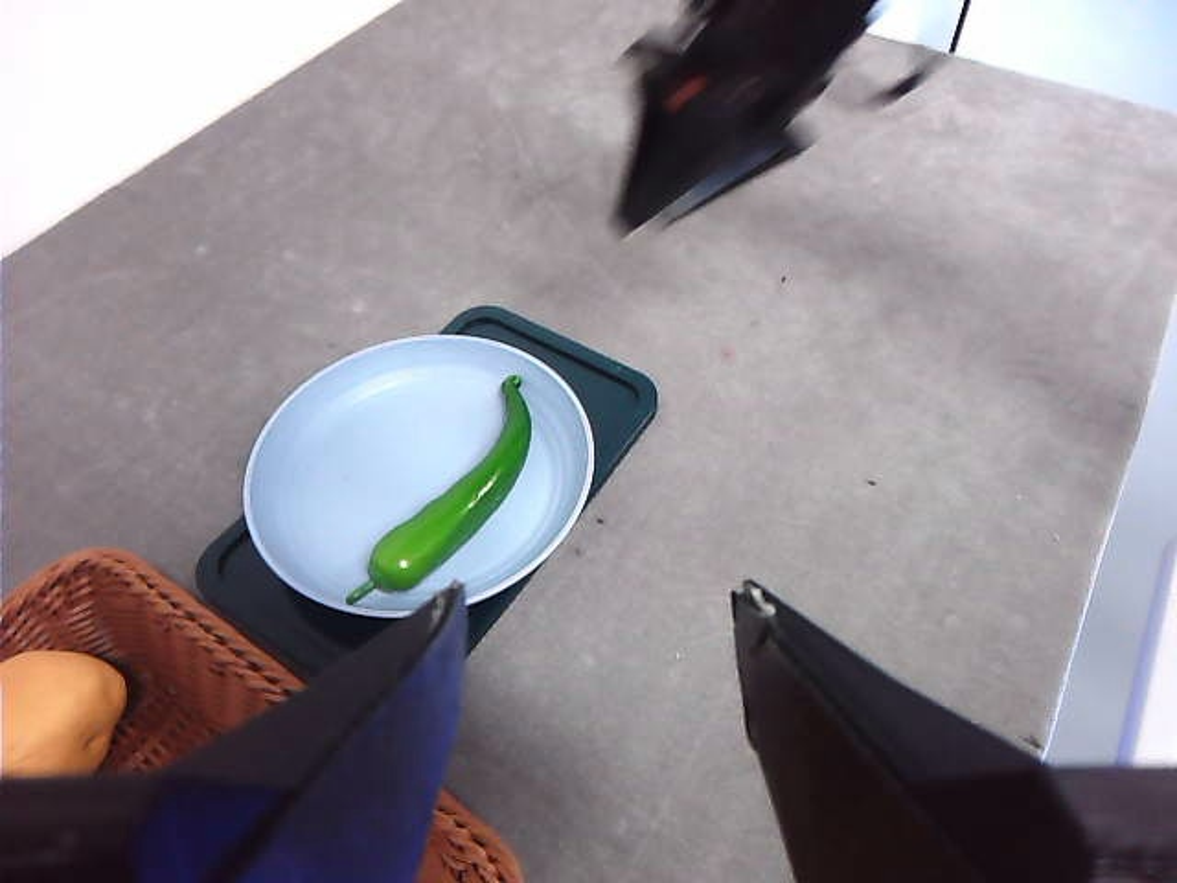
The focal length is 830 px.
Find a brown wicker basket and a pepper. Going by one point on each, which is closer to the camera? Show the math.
Brown wicker basket: pixel (197, 679), depth ≈ 40.4 cm
Pepper: pixel (423, 541), depth ≈ 46.8 cm
Comparison: 40.4 < 46.8
Closer to the camera: brown wicker basket
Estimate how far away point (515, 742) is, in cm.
42.0
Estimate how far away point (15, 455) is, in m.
0.537
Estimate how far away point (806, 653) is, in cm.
10.3
